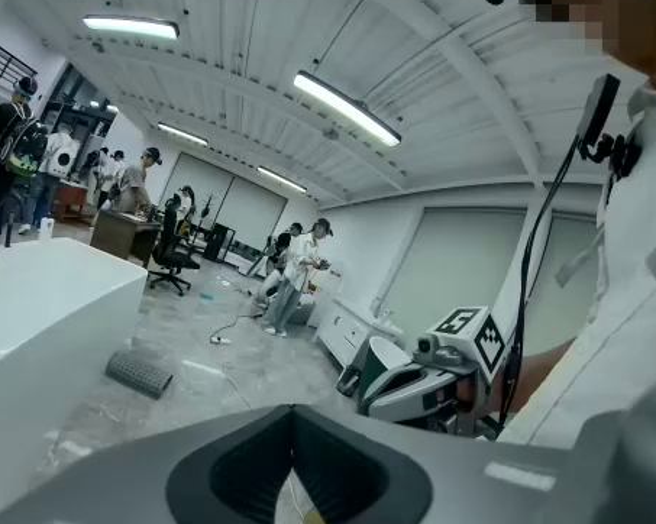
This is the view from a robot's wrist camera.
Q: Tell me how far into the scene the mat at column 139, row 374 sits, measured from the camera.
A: Depth: 0.83 m.
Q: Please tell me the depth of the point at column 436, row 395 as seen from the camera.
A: That's 0.21 m.
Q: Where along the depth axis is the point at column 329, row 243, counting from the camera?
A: Somewhere near 5.04 m.
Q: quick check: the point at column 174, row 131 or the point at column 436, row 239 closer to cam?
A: The point at column 436, row 239 is closer to the camera.
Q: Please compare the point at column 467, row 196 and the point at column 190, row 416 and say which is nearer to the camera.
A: The nearer one is the point at column 190, row 416.
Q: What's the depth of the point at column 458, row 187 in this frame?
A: I'd estimate 2.75 m.
